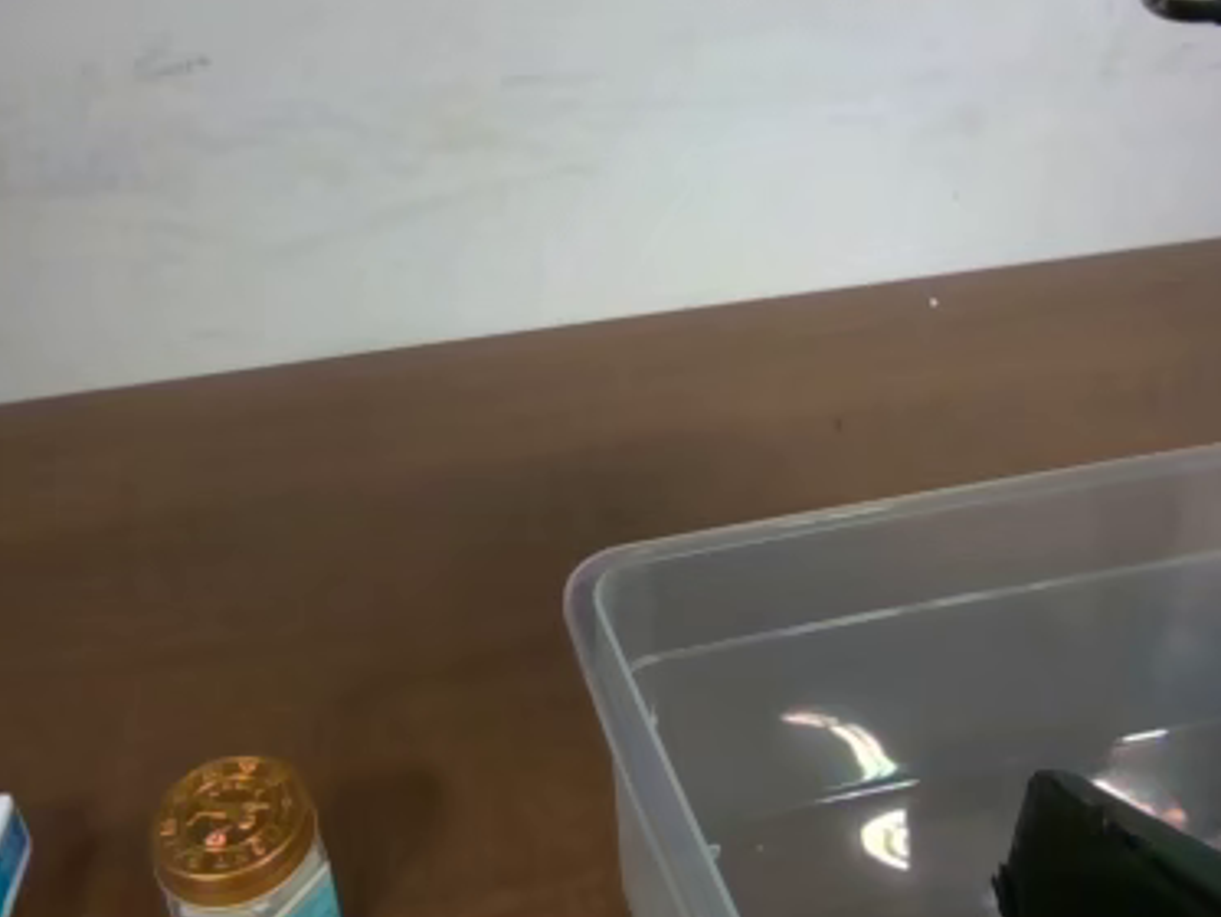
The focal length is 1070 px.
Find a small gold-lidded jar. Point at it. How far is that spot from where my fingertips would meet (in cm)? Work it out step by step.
Where the fingertips would meet: pixel (494, 834), depth ~ 9.5 cm
Small gold-lidded jar: pixel (243, 866), depth ~ 24.6 cm
Ahead = object depth - fingertip depth = 24.6 - 9.5 = 15.1 cm
Right of the fingertips ~ -6.0 cm
Down from the fingertips ~ 6.1 cm
Total distance = sqrt(ahead**2 + right**2 + down**2) = sqrt(15.1**2 + (-6.0)**2 + 6.1**2) = 17.4 cm
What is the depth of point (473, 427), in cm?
53.8
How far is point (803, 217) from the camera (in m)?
0.639
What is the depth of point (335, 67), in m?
0.552
